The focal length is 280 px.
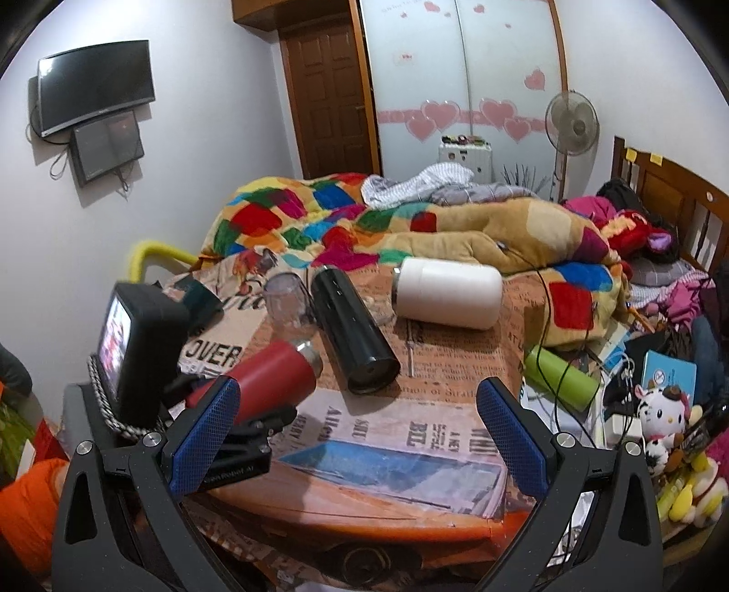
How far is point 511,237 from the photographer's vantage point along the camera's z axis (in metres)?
0.603

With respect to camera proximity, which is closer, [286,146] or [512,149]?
[512,149]

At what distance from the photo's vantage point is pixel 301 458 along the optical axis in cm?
26.8

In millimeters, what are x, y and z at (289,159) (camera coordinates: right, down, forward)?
(-713, -1534, 2709)

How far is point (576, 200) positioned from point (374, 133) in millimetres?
1511

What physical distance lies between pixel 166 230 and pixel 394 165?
1708mm

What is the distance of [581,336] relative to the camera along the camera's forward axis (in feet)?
1.470

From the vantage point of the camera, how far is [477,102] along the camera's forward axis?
5.055 feet

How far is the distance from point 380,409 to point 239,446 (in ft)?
0.618

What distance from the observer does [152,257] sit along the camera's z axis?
1.256 metres

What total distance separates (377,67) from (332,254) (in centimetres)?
183.9

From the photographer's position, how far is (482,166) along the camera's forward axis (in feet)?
5.110

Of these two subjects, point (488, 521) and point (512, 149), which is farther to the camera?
point (512, 149)

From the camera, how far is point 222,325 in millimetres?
466

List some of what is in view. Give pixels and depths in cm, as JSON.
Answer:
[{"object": "black flask", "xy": [353, 332], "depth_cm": 32.1}, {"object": "counter", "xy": [410, 496], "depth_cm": 22.0}]

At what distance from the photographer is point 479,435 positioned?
25.4cm

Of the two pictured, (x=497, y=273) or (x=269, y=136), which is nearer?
(x=497, y=273)

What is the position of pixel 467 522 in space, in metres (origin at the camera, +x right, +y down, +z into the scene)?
(0.104, 0.205, 0.186)
